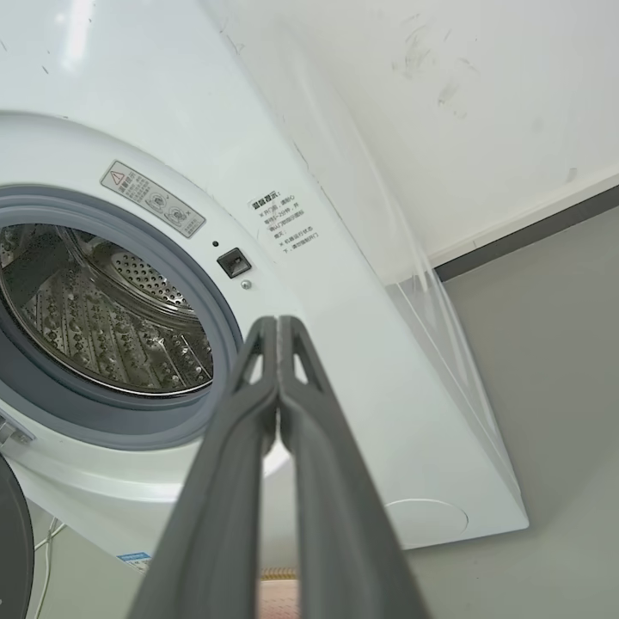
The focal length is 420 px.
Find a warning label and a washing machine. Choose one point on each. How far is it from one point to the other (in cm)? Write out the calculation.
Warning label: pixel (123, 179), depth ≈ 32.9 cm
Washing machine: pixel (35, 205), depth ≈ 35.1 cm
Gap across the image ≈ 8.3 cm
Depth gap = 35.1 - 32.9 = 2.2 cm
Straight-line distance = sqrt(gap across the image^2 + depth gap^2) = sqrt(8.3^2 + 2.2^2) = 8.6 cm
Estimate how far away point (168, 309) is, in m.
0.864
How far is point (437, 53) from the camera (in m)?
0.744
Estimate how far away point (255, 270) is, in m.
0.356
